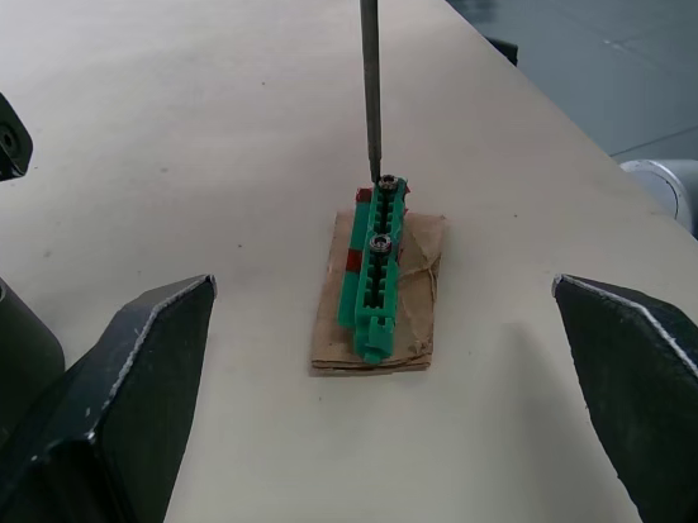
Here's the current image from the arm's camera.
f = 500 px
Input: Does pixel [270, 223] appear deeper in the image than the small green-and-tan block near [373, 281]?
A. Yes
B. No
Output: A
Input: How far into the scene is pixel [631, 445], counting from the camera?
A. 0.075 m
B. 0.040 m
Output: A
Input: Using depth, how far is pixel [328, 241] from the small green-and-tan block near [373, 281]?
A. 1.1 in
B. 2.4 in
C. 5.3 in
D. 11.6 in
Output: A
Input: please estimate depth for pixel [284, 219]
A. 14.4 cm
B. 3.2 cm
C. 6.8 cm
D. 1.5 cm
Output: A
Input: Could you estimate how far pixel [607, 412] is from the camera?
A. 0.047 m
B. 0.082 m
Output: B
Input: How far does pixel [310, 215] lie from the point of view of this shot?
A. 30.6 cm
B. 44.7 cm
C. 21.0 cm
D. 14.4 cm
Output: D
